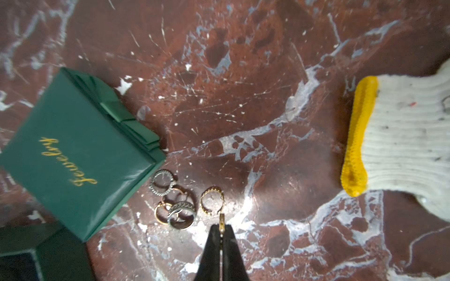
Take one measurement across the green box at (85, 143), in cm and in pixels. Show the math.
Physical size ≈ 8.8 cm
Opposite edges: (36, 197), (122, 104)
Apparent size = √((122 − 36)² + (197 − 104)²) = 127 px
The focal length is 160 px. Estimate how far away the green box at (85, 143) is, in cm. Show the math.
Depth = focal length × physical size / apparent size = 160 × 8.8 / 127 = 11.1 cm
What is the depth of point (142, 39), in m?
0.12
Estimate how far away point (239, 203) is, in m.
0.13
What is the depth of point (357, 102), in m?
0.11
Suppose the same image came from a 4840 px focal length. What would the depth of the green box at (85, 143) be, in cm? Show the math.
Depth = focal length × physical size / apparent size = 4840 × 8.8 / 127 = 335.4 cm
